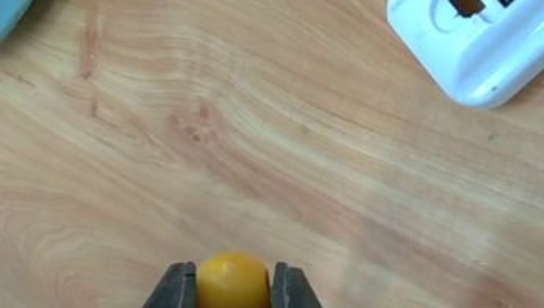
The camera sees point [22, 254] at a depth of 37.0 cm.
Between point [413, 35] and point [22, 254], the distance is 26.5 cm.
The distance between the lens and point [466, 32] is 18.9 cm.
The camera depth at point [536, 139] is 19.6 cm.
Seen from the camera, point [413, 35] lies at a depth of 20.2 cm.
The distance from the camera to point [314, 172] comes out to 24.5 cm.
The depth of point [108, 72] is 32.7 cm.
Point [30, 268] lies at roughly 36.5 cm from the camera.
